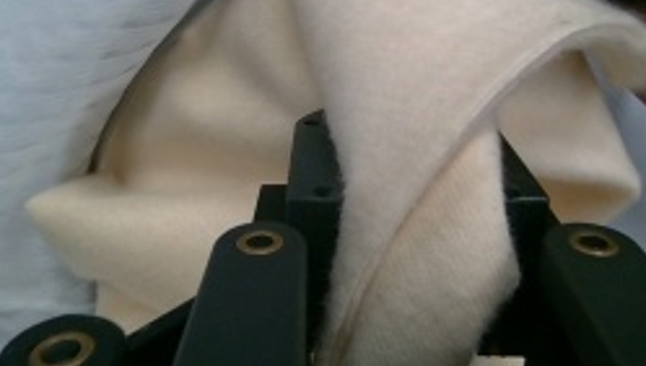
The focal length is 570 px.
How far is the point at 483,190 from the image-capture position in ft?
0.264

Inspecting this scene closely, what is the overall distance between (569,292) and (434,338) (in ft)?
0.066

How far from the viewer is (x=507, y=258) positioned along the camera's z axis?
0.253 feet

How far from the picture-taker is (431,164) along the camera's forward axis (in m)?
0.080

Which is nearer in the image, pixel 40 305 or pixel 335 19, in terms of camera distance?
pixel 335 19

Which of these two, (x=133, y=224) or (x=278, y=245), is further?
(x=133, y=224)

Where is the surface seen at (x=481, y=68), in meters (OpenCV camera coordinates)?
(0.024, -0.018, 0.085)

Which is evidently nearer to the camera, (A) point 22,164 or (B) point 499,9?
(B) point 499,9

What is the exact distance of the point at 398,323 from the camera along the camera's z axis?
7.8 cm

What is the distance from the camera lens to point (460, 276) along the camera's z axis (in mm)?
76

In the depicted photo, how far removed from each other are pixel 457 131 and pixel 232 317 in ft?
0.137

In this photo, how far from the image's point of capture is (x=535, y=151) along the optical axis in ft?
0.392

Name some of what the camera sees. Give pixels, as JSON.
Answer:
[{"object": "cloth", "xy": [408, 48]}]

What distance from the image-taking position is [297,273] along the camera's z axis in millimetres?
67

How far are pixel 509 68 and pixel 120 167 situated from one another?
10.9cm

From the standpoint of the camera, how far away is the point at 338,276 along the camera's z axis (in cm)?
7.9

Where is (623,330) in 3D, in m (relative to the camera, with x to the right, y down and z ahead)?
(0.031, 0.015, 0.058)

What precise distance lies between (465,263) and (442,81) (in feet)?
0.092
